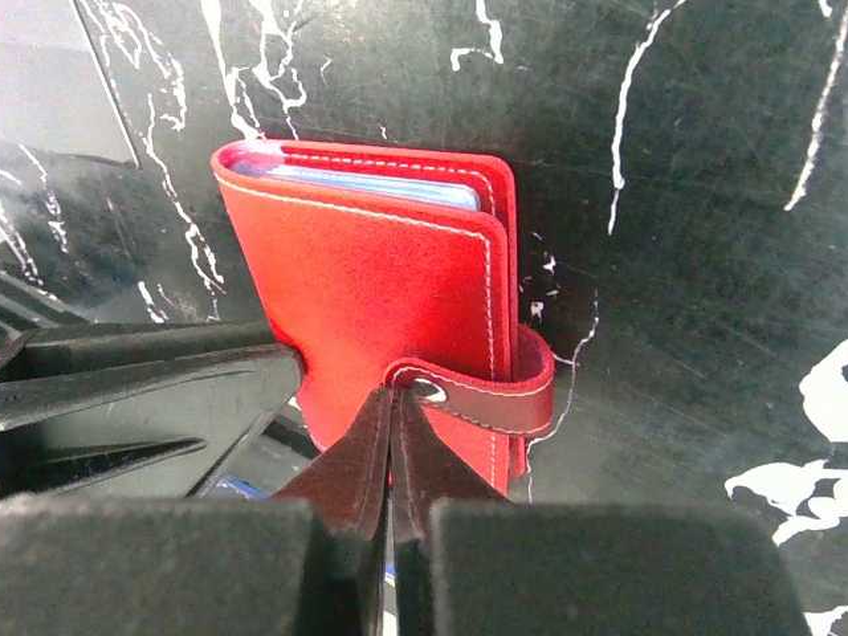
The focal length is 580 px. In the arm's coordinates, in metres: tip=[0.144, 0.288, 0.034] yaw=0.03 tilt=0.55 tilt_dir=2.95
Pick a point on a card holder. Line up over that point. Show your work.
Card holder: pixel (383, 270)
Spot straight below the gripper: (429, 346)
Error right in the image ≈ -0.004 m
Error up in the image ≈ 0.038 m
Image right, in the arm's axes = (cos(yaw), sin(yaw)) = (cos(0.03), sin(0.03)) = (1.000, 0.030)
Image up, in the arm's axes = (-sin(yaw), cos(yaw)) = (-0.030, 1.000)
Move = error right × image right + error up × image up = -0.004 × (1.000, 0.030) + 0.038 × (-0.030, 1.000) = (-0.005, 0.038) m
Target = tip + move = (0.144, 0.288) + (-0.005, 0.038) = (0.139, 0.326) m
Distance to move = √((-0.005)² + 0.038²) = 0.038 m
Lined up before moving (within 0.02 m)? 0.038 ≥ 0.02, so no
